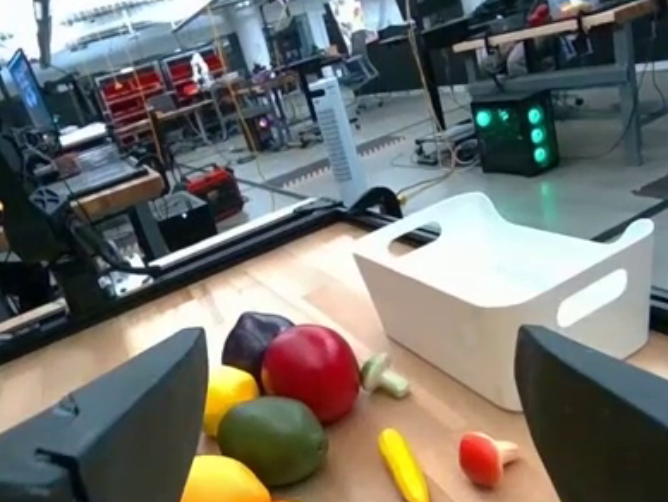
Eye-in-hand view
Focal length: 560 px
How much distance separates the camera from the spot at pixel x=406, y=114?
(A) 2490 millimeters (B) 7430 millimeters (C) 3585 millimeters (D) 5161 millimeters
D
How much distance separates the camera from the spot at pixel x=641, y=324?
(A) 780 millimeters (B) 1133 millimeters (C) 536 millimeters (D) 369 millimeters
D
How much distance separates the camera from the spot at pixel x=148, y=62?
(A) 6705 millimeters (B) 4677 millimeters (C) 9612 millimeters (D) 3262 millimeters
B
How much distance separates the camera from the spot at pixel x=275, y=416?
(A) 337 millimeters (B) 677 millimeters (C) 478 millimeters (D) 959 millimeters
A
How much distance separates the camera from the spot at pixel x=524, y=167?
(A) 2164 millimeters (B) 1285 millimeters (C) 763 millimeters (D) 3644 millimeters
D
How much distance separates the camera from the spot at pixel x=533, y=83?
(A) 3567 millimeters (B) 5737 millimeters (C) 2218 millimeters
A
